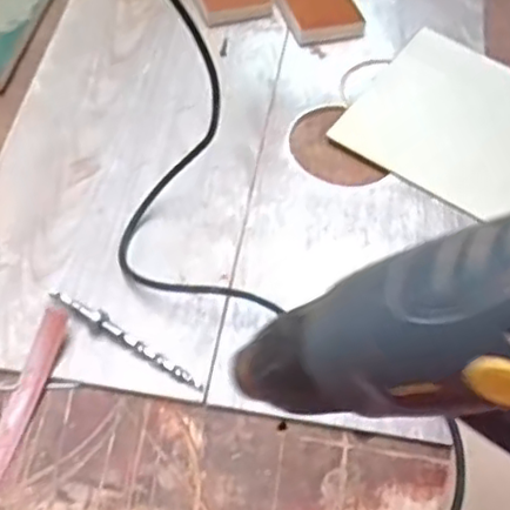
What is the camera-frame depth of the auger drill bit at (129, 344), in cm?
62.7
